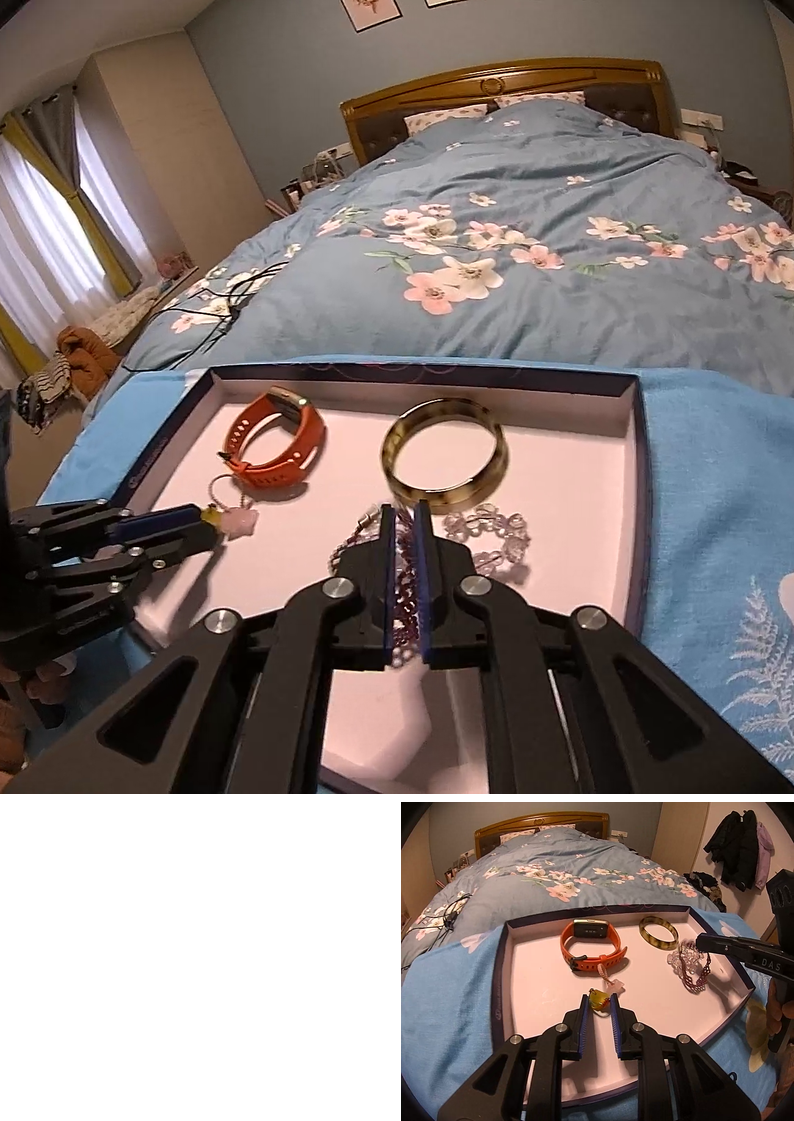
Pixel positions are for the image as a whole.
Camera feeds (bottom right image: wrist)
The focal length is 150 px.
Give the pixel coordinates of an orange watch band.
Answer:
[590, 946]

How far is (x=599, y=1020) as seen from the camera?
0.124 m

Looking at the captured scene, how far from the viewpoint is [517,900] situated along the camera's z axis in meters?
0.323

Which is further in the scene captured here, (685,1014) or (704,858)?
(704,858)

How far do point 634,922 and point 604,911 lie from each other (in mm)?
51

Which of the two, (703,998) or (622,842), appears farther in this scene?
(622,842)

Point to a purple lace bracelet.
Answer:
[699, 978]

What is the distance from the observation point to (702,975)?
6.31 inches

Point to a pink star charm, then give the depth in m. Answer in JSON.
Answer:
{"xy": [617, 986], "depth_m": 0.141}

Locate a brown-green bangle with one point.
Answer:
[658,936]

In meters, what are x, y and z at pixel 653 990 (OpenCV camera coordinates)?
(0.057, 0.032, 0.148)

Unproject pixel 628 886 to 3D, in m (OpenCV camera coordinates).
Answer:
(0.115, -0.290, 0.541)

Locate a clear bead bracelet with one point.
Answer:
(681, 962)

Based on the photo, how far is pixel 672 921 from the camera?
234mm

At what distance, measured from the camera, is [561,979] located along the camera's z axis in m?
0.146

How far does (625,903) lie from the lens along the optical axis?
0.413m

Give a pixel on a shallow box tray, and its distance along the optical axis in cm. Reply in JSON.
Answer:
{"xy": [508, 958], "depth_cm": 14.7}

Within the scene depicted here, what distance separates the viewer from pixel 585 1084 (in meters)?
0.087

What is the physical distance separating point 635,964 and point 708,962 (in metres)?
0.099

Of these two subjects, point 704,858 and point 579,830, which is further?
point 579,830

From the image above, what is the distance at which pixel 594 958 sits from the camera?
0.143 meters

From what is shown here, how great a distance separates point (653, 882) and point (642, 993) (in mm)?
657

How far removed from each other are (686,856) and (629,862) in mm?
1381
